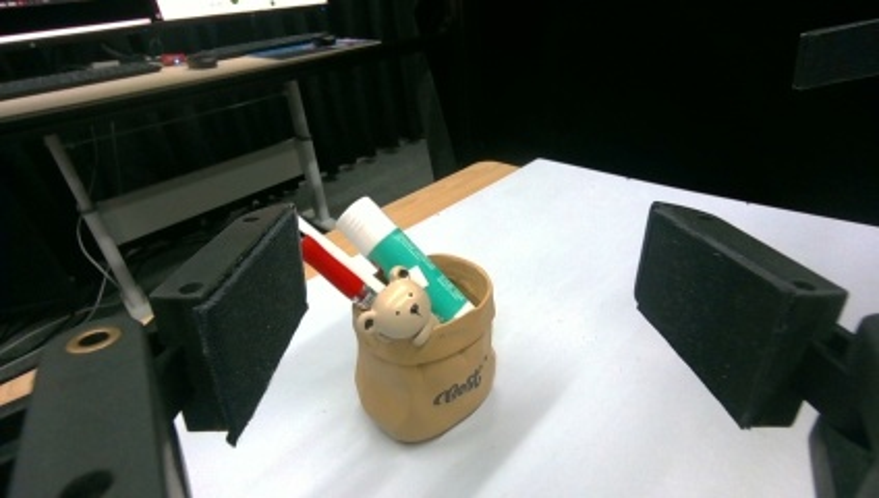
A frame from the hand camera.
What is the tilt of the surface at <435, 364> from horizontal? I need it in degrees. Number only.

87

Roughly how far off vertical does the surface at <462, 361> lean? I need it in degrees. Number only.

2

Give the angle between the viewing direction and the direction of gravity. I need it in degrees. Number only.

59

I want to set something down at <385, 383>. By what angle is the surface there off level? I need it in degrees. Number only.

84

